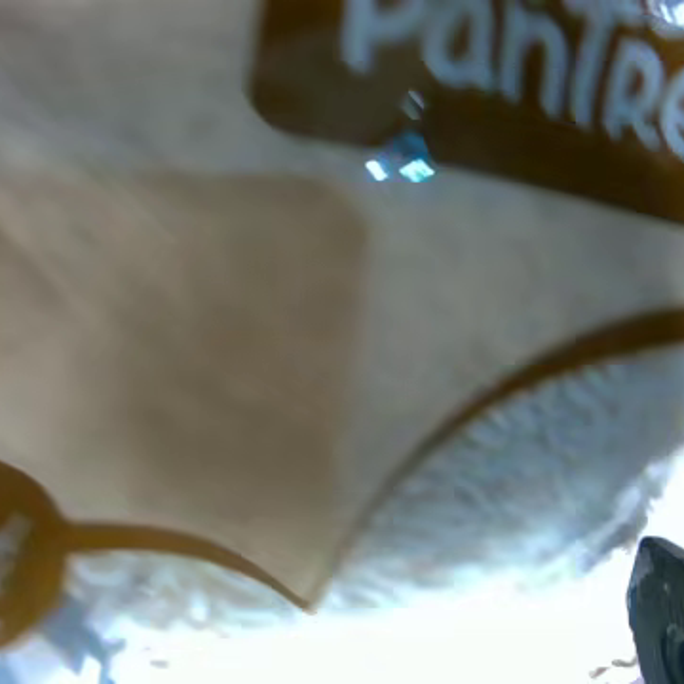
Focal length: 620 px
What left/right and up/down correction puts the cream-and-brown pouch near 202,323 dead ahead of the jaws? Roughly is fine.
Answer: You point straight at the cream-and-brown pouch near 202,323 after moving 18 mm to the left and 36 mm up.
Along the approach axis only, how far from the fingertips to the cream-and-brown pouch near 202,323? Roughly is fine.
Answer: The approach depth from the fingertips to the cream-and-brown pouch near 202,323 is about 11 mm.
